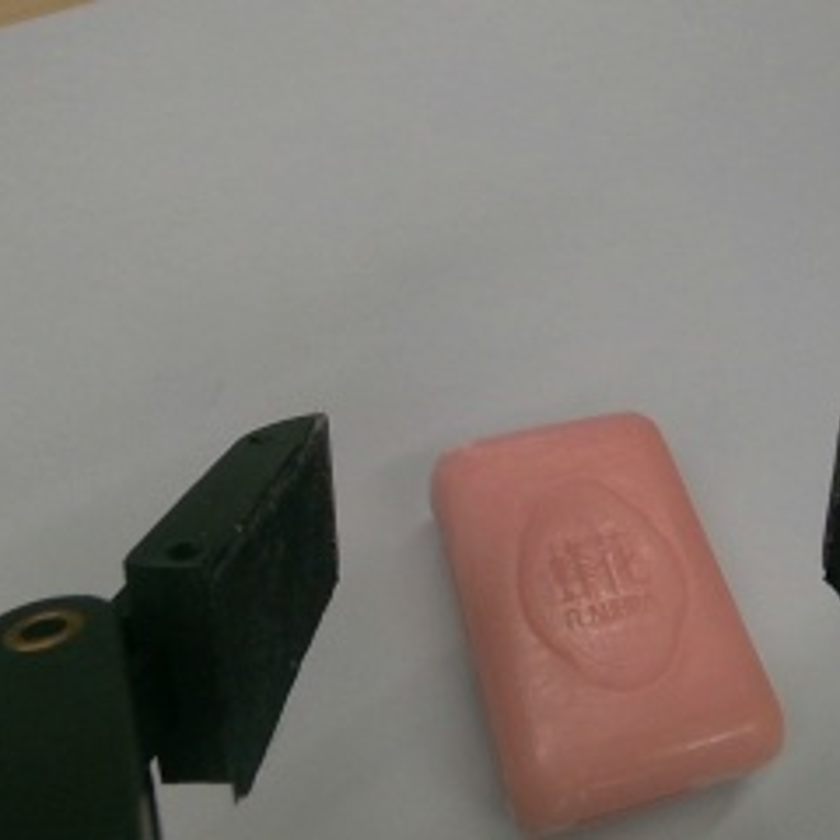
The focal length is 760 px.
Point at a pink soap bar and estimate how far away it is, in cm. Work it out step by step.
Position in the image: (631, 708)
Edges: (551, 428), (657, 799)
Size in the image = √((657 − 551)² + (799 − 428)²) = 386 px
True size ≈ 7.4 cm
Depth = focal length × true size / size in the image = 760 × 7.4 / 386 = 14.6 cm
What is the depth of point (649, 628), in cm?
14.3
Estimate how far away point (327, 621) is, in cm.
16.9
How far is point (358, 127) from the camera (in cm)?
26.1
